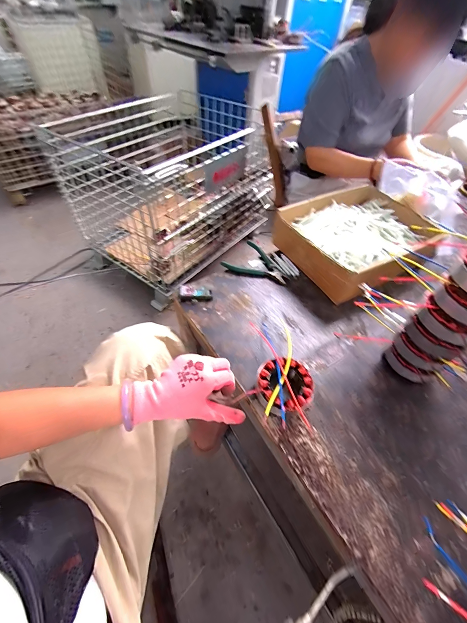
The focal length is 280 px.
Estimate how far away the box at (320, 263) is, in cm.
66.2
